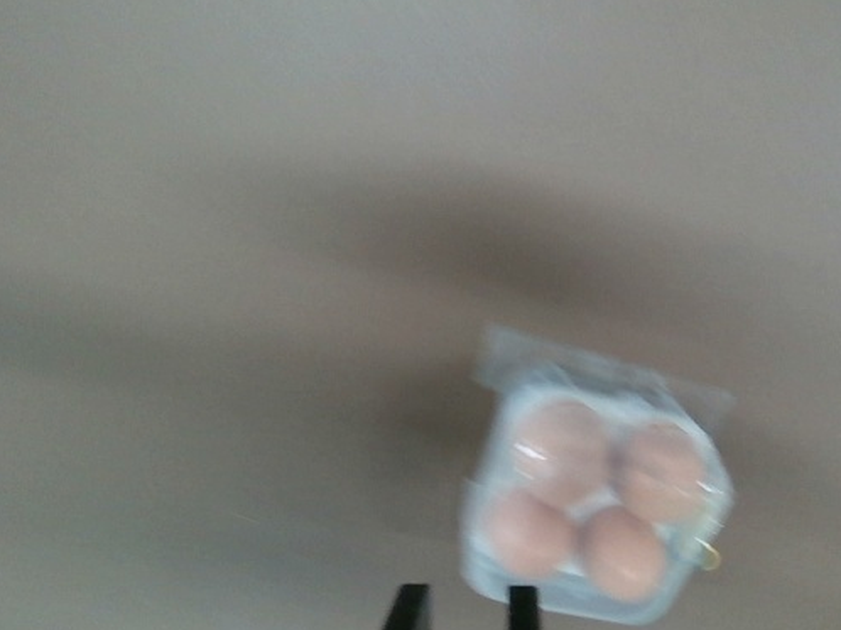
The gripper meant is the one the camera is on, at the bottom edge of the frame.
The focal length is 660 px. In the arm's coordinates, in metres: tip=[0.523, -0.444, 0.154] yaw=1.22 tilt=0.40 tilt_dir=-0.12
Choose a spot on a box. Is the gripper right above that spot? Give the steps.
Box: pixel (488, 531)
Where the gripper would land: (452, 353)
Gap right in the image ≈ 0.013 m
Gap up in the image ≈ -0.073 m
Image right, in the arm's axes = (cos(yaw), sin(yaw)) = (cos(1.22), sin(1.22)) = (0.344, 0.939)
Image up, in the arm's axes = (-sin(yaw), cos(yaw)) = (-0.939, 0.344)
Move = gap right * image right + gap up * image up = 0.013 * (0.344, 0.939) + (-0.073) * (-0.939, 0.344) = (0.073, -0.013) m
Target = tip + move = (0.523, -0.444) + (0.073, -0.013) = (0.596, -0.457) m
Length of the move = sqrt(0.073^2 + (-0.013)^2) = 0.074 m
Lined up (within 0.02 m)? 0.074 >= 0.02, so no
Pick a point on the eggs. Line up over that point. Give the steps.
Eggs: pixel (558, 448)
Where the gripper would land: (452, 353)
Gap right in the image ≈ 0.043 m
Gap up in the image ≈ -0.026 m
Image right, in the arm's axes = (cos(yaw), sin(yaw)) = (cos(1.22), sin(1.22)) = (0.344, 0.939)
Image up, in the arm's axes = (-sin(yaw), cos(yaw)) = (-0.939, 0.344)
Move = gap right * image right + gap up * image up = 0.043 * (0.344, 0.939) + (-0.026) * (-0.939, 0.344) = (0.039, 0.031) m
Target = tip + move = (0.523, -0.444) + (0.039, 0.031) = (0.562, -0.413) m
Length of the move = sqrt(0.039^2 + 0.031^2) = 0.050 m
Lined up before moving (within 0.02 m)? 0.050 >= 0.02, so no
